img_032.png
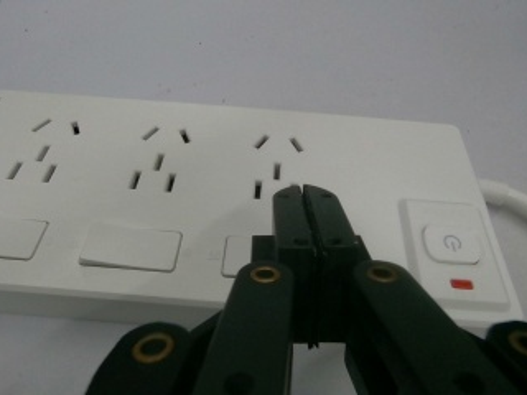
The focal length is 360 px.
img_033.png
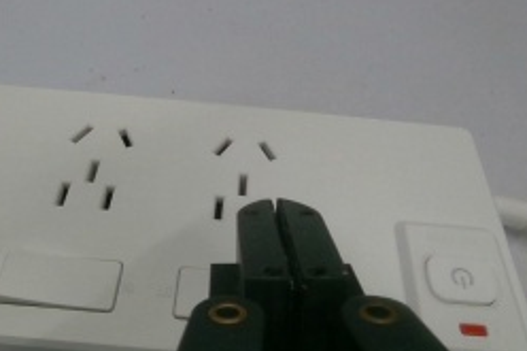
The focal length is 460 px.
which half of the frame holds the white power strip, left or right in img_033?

left

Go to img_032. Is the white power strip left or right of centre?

left

